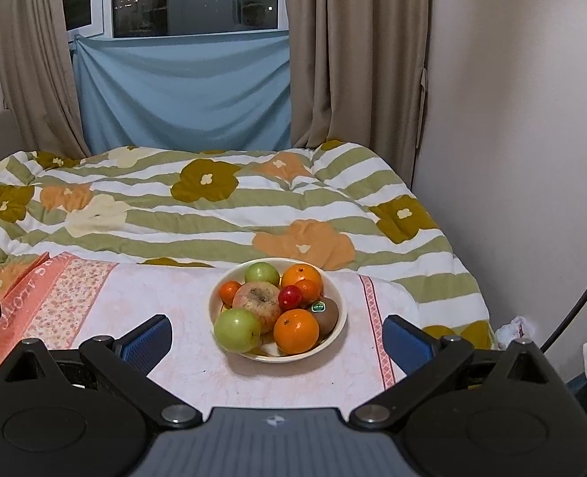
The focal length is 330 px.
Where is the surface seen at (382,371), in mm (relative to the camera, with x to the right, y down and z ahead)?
(123, 180, 413)

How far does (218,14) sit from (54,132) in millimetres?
1073

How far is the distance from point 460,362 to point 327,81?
1.380m

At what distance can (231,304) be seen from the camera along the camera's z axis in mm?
476

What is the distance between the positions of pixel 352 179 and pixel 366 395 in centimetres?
97.5

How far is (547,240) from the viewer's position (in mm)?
719

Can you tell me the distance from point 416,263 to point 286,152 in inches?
32.84

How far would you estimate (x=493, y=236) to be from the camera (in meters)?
0.986

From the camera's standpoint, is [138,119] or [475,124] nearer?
[475,124]

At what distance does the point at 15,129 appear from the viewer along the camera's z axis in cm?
124.0

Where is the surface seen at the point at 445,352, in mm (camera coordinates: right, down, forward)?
(43, 32, 81)

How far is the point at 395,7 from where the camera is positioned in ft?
3.776

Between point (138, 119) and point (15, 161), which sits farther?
point (138, 119)

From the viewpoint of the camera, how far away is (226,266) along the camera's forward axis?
2.801ft

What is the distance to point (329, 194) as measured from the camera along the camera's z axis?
1.094 metres

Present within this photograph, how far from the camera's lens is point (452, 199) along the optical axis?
1254mm

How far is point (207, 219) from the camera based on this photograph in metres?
1.008

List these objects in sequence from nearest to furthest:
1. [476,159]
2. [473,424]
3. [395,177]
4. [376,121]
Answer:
[473,424], [476,159], [395,177], [376,121]

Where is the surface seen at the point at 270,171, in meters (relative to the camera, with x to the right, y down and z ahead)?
(-0.090, -0.264, 1.274)

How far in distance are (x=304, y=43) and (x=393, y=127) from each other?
1.973 ft

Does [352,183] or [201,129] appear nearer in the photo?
[352,183]

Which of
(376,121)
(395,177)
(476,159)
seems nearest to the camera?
(476,159)

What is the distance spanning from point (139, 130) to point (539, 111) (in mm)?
1787
